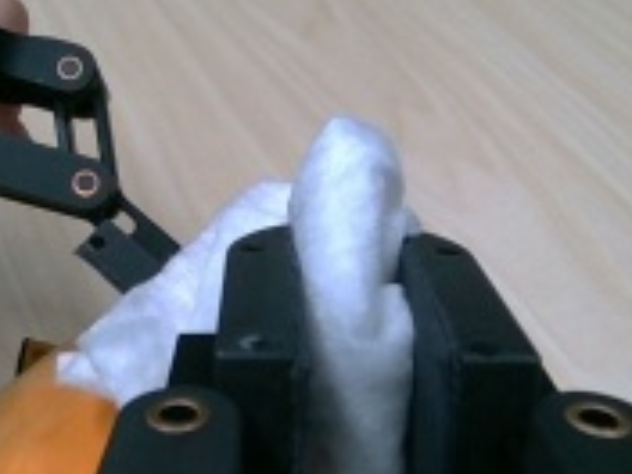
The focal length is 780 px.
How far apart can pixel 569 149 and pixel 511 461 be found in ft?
0.806

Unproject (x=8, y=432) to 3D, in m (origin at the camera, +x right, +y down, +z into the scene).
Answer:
(-0.046, 0.030, 0.115)

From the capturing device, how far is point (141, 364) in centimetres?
11.0

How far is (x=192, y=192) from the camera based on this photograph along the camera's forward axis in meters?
0.289

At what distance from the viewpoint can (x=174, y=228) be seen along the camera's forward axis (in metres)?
0.277

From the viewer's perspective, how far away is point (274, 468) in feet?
0.240

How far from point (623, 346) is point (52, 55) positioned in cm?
19.0

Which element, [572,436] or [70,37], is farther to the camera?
[70,37]

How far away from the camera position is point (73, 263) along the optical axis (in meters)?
0.267

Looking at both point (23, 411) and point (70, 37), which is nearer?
point (23, 411)

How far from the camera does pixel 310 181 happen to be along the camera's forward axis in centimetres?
10.1

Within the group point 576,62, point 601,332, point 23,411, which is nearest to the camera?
point 23,411

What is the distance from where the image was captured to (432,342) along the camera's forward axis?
8.2 cm

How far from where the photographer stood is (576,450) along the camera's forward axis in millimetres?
65

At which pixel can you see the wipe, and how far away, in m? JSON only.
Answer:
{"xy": [350, 195], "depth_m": 0.097}

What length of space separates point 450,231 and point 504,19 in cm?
13.2

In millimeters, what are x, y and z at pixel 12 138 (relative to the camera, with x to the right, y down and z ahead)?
(-56, -18, 140)

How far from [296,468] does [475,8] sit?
0.324 metres
